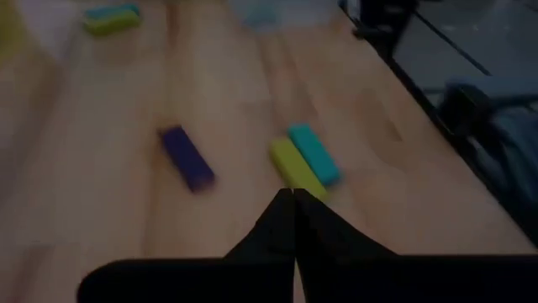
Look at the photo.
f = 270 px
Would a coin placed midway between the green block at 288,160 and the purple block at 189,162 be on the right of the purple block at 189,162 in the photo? Yes
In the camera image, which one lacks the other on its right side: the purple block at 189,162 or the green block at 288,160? The green block
